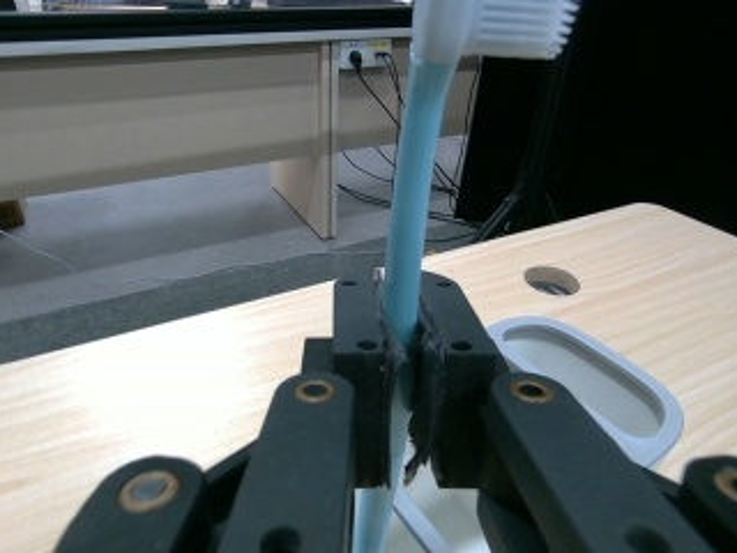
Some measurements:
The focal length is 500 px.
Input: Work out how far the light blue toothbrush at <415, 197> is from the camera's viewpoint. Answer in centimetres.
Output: roughly 8.3 cm
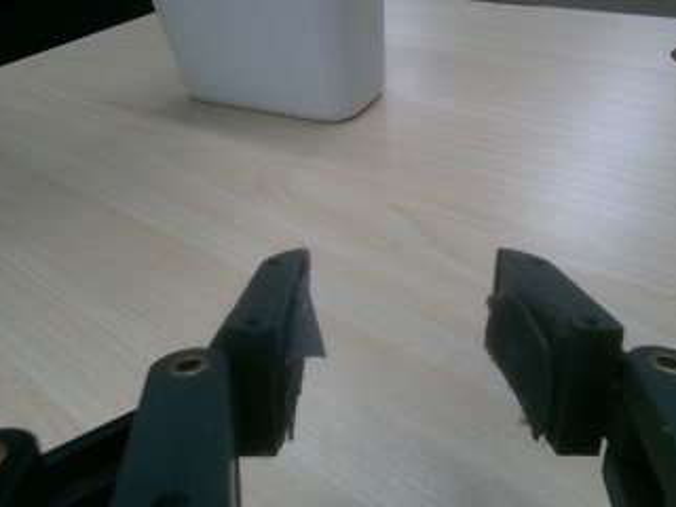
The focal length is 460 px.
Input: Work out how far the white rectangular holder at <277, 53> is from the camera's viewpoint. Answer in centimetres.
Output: roughly 26.5 cm
